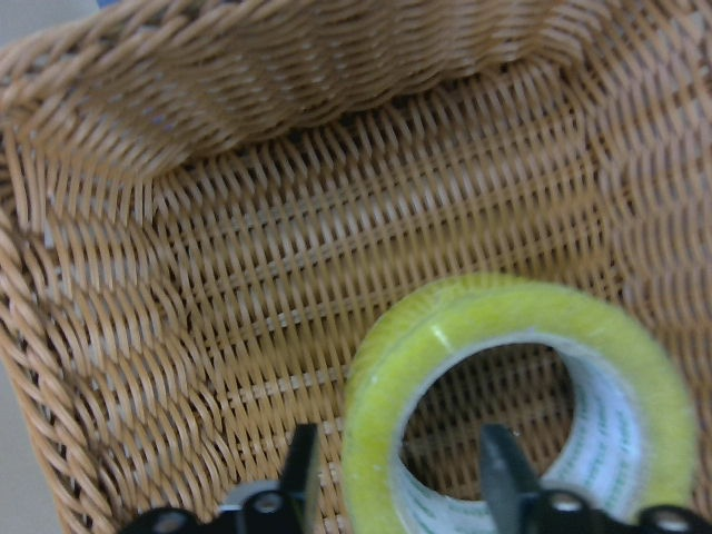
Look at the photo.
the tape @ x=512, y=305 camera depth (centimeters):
16.0
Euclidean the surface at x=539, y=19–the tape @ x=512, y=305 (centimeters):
10.4
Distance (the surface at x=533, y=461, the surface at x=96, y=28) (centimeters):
22.0
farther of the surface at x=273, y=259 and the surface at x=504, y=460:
surface at x=273, y=259
